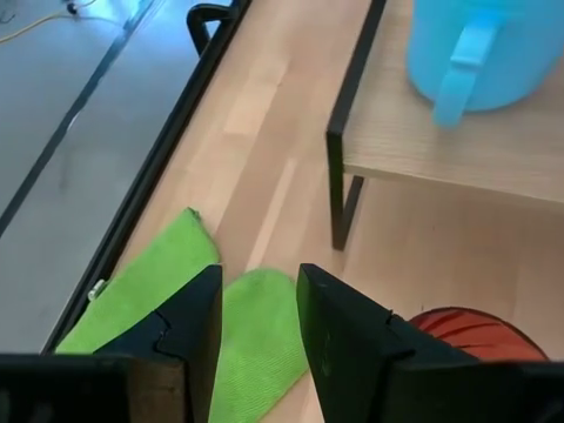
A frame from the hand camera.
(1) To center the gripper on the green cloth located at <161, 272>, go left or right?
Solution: Left for the green cloth located at <161, 272>.
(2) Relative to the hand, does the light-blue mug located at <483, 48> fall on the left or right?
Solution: Right, as far as I can tell.
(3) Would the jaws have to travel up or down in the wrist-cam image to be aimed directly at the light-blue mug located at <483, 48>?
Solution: Up, in the image.
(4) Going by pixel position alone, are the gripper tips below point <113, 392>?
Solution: No.
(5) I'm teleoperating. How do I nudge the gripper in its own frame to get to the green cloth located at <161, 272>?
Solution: Move the gripper 0.081 m to the left, 0.138 m down and 0.262 m forward.
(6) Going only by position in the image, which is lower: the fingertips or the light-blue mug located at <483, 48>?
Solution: The fingertips are lower in the image.
